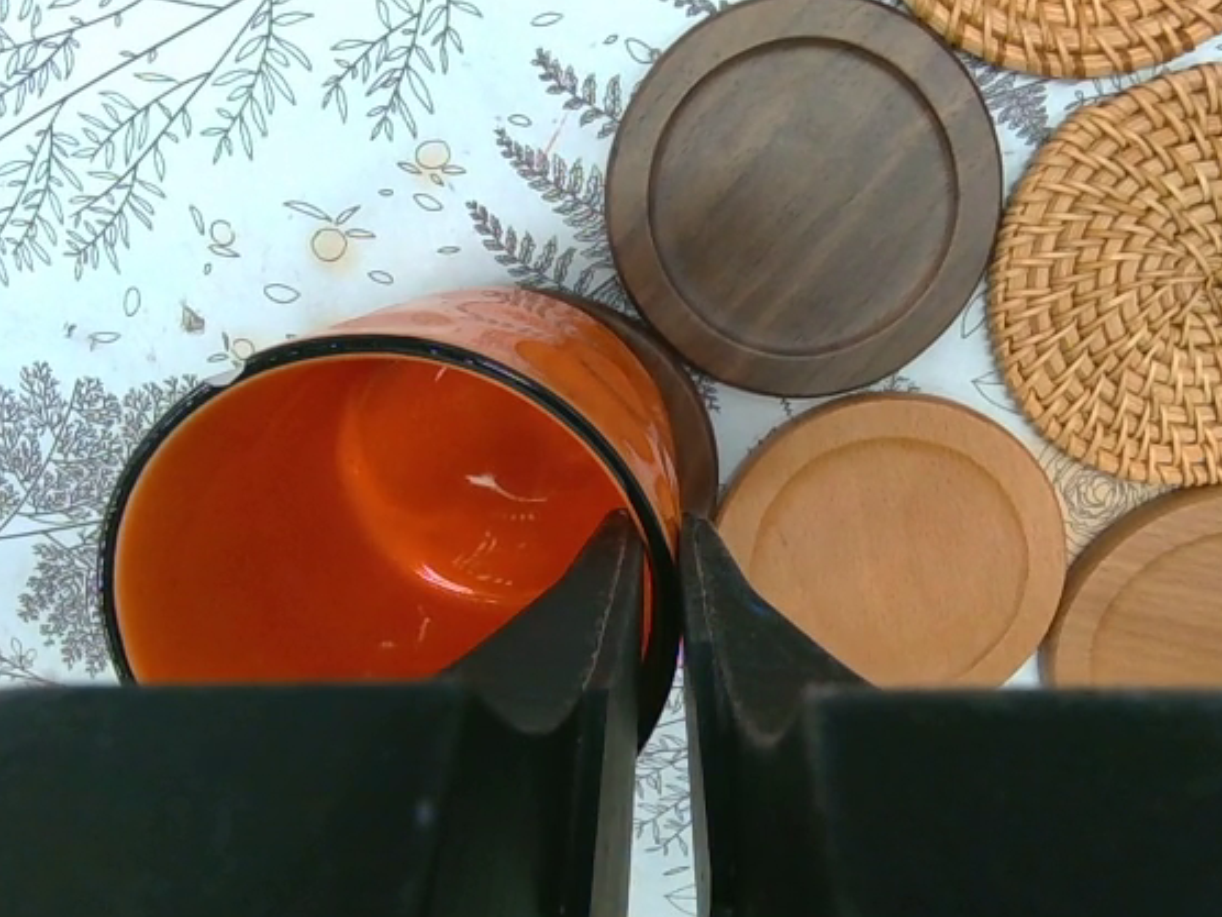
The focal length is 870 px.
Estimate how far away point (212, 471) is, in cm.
13.9
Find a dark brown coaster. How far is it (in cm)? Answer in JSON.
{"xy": [803, 185], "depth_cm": 19.5}
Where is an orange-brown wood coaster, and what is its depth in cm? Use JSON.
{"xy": [895, 522], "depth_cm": 21.4}
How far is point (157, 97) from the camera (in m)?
0.20
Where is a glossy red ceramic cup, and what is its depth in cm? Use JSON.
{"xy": [352, 504], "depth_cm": 18.7}
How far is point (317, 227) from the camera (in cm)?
20.7
